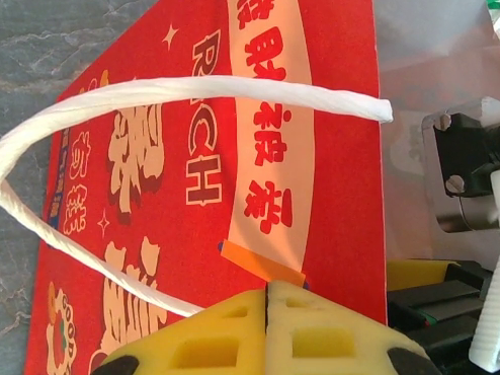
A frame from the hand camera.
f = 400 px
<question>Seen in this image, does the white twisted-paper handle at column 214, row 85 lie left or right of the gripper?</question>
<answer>left</answer>
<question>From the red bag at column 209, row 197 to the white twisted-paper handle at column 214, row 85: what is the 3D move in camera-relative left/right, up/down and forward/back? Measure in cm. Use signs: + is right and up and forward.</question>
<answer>[0.5, 3.3, -2.7]</answer>
